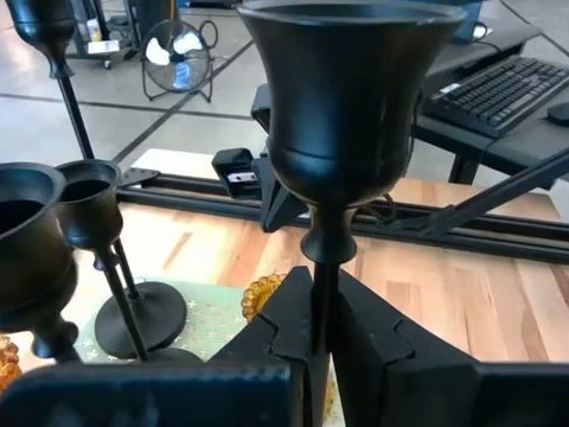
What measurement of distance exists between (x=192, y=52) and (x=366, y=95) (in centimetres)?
365.2

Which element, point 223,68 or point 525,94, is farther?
point 223,68

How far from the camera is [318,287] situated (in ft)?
0.302

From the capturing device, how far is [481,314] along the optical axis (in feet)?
1.551

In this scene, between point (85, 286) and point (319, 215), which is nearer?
point (319, 215)

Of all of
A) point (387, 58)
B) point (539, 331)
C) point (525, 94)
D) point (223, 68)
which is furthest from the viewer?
point (223, 68)

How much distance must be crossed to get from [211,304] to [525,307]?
404mm

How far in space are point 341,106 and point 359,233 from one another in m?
0.531

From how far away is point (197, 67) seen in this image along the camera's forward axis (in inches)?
134.08

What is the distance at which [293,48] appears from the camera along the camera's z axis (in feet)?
0.217

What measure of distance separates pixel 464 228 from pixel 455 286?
12.0cm

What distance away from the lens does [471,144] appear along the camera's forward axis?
2.335 feet

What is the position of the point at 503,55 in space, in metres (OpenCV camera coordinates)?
(0.550, -0.398, 0.961)

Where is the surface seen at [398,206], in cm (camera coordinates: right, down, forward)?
(18.8, -1.1, 63.0)

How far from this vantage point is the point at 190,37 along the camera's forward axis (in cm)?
331.1

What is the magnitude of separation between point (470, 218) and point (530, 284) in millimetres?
116

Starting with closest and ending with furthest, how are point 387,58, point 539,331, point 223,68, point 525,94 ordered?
point 387,58 < point 539,331 < point 525,94 < point 223,68

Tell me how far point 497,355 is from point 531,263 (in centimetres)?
18.4

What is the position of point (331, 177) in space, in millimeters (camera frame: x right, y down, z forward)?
(9, -7, 75)

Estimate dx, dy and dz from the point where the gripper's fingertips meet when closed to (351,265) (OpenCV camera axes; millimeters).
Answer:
(84, 53, 432)

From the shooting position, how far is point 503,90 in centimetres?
80.9

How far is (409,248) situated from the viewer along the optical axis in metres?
0.569

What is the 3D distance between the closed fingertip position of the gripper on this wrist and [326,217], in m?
0.033

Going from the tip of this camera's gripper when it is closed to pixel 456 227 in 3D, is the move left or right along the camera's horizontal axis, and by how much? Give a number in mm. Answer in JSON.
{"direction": "right", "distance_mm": 238}

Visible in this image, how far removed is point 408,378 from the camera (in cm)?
5.1

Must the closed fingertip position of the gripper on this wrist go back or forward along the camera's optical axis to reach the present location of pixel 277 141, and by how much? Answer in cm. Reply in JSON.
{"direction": "back", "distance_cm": 2.9}

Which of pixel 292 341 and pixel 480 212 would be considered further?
pixel 480 212
